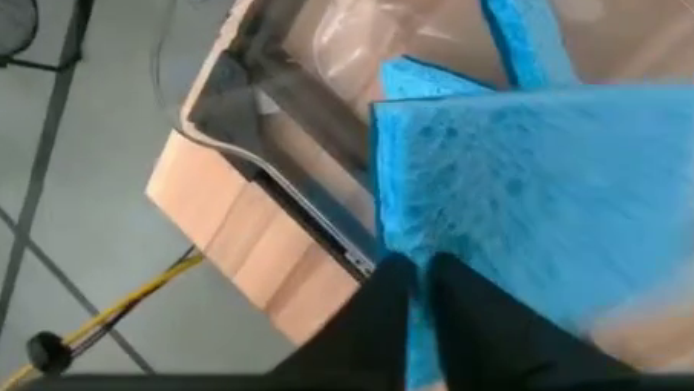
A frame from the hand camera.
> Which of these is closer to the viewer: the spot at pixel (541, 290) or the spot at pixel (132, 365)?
That would be the spot at pixel (541, 290).
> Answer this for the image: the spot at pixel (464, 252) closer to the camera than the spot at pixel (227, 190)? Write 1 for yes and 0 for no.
1
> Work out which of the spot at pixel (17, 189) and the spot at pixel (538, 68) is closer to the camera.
The spot at pixel (538, 68).
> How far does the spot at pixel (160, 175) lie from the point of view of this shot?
40.1 centimetres.
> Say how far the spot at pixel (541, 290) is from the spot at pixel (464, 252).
My estimate is 2.4 centimetres.
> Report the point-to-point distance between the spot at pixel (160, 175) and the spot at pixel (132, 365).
Best guess: 210.7 centimetres.
